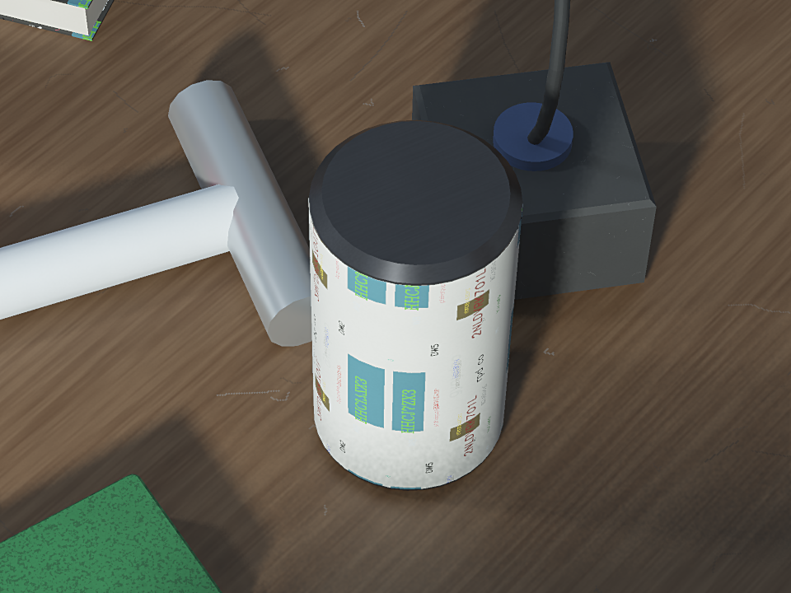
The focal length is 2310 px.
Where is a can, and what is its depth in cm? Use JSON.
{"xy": [412, 301], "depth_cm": 69.8}
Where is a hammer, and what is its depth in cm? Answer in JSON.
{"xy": [184, 228], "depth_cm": 82.6}
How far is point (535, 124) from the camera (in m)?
0.793
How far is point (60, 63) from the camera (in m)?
0.906
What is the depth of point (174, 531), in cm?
74.6
